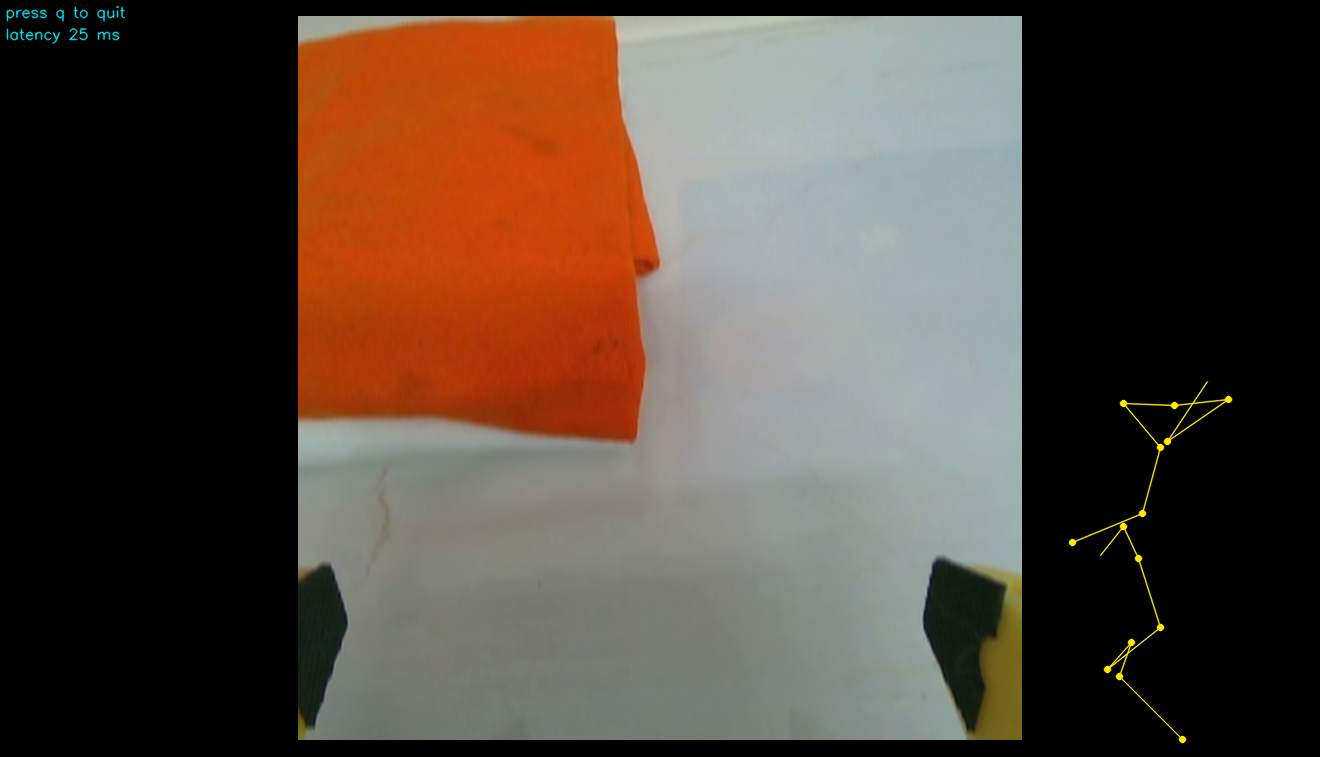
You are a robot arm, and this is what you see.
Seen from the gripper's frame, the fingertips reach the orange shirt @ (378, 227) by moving 7.8 centimetres left, 3.4 centimetres up and 11.8 centimetres forward.
